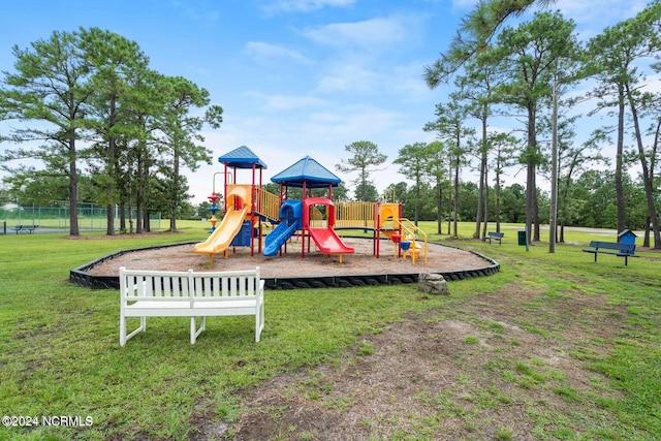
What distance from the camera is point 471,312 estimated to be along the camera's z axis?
5285 millimetres

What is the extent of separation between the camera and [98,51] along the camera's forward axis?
61.9ft

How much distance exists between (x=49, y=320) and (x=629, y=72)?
24.9 metres

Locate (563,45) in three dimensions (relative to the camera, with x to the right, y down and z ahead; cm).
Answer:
(1020, -764, 1315)

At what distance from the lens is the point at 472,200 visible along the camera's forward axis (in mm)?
57656

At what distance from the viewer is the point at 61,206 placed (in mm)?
27406

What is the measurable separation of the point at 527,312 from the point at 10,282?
35.7ft

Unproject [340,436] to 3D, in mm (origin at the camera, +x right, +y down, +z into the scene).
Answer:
(72, 1590, 2213)

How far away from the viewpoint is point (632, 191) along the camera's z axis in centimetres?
2136

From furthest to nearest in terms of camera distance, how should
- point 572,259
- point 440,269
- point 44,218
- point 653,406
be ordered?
point 44,218 → point 572,259 → point 440,269 → point 653,406

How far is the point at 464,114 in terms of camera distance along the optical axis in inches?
815

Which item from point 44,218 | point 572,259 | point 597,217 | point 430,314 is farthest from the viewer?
point 597,217

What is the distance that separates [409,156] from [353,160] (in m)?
10.7

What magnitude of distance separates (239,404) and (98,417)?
107 cm

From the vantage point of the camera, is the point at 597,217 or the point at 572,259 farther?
the point at 597,217

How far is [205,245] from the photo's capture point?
31.1 ft

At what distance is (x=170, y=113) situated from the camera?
24.1 m

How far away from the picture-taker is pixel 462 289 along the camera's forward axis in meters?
6.86

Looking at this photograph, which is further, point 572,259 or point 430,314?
point 572,259

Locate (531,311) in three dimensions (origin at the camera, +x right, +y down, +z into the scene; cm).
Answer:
(365, 165, 546)

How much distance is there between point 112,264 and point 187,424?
8635 millimetres

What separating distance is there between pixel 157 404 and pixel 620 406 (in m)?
4.02

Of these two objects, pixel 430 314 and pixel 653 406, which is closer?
pixel 653 406
